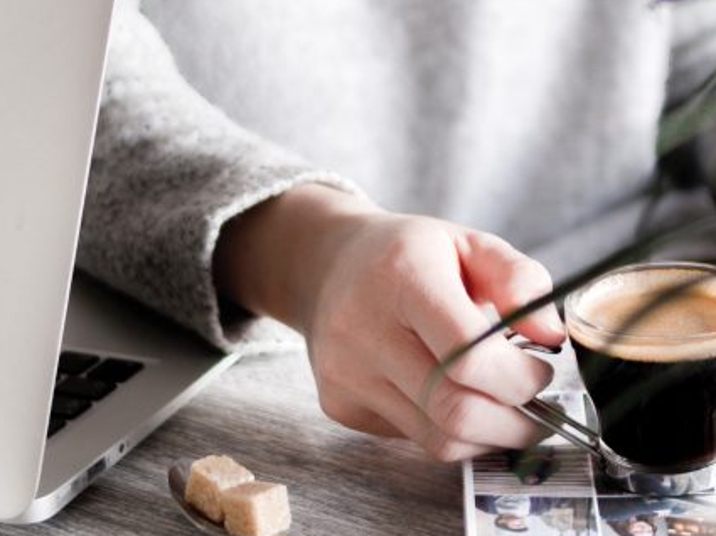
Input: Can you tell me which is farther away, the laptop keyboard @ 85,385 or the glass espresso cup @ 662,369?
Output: The laptop keyboard
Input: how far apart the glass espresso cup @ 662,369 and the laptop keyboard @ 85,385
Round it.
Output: 25 centimeters
